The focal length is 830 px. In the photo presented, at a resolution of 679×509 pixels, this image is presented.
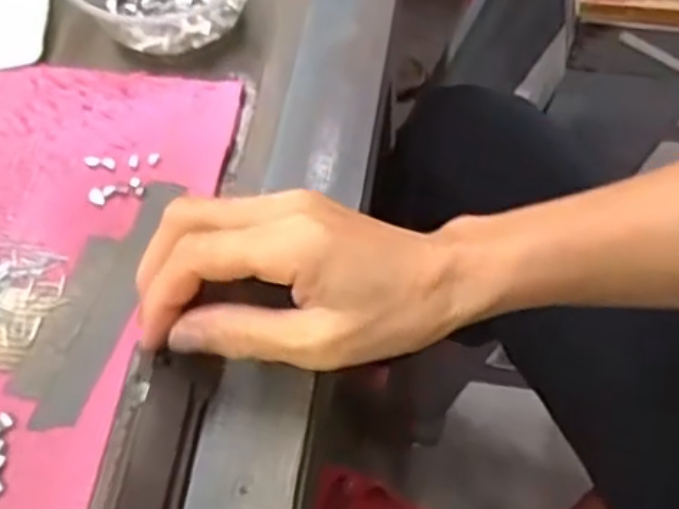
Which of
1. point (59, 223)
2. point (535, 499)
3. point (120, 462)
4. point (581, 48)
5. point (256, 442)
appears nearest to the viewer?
point (120, 462)

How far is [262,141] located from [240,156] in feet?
0.046

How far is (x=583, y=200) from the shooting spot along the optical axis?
37.3 centimetres

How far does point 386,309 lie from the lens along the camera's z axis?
1.067 feet

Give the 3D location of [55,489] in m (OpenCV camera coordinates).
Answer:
(-0.111, 0.092, 0.344)

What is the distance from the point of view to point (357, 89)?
17.34 inches

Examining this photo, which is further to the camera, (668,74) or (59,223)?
(668,74)

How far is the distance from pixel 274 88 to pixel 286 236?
0.530ft

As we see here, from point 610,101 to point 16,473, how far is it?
18.07 inches

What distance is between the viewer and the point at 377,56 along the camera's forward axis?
0.454 metres

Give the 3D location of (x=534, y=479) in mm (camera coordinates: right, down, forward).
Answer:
(243, 279, 1042)

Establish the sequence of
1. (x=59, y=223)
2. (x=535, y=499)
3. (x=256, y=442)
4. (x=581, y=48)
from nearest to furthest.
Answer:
(x=256, y=442)
(x=59, y=223)
(x=581, y=48)
(x=535, y=499)

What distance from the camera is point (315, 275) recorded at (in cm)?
31.5

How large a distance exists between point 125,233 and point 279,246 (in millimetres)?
117

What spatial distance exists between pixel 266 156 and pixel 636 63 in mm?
290

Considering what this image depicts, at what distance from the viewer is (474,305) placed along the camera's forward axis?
0.340 metres

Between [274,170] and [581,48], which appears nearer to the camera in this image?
[274,170]

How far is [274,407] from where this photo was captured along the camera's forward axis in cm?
36.8

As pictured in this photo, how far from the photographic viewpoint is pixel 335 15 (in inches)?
18.18

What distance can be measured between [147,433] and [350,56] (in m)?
0.226

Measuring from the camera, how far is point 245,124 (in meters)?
0.438

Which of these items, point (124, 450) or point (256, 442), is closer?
point (124, 450)

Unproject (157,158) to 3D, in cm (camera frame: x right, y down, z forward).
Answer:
(-8.9, -4.7, 41.3)
